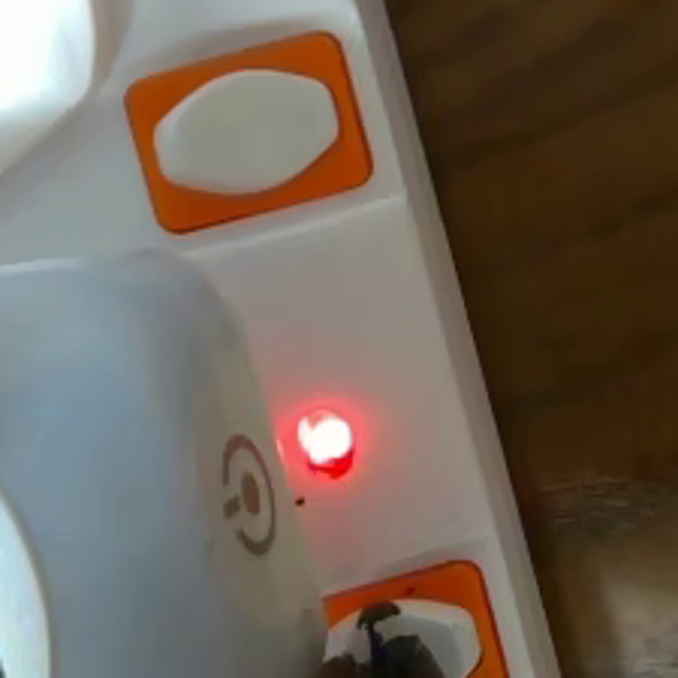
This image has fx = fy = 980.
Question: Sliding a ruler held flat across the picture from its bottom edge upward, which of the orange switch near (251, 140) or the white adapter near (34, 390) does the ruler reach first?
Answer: The white adapter.

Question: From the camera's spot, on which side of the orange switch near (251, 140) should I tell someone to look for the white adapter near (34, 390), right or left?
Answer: Left.

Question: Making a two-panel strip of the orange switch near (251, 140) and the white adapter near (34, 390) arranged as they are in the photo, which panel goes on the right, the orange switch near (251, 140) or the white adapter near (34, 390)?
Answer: The orange switch.

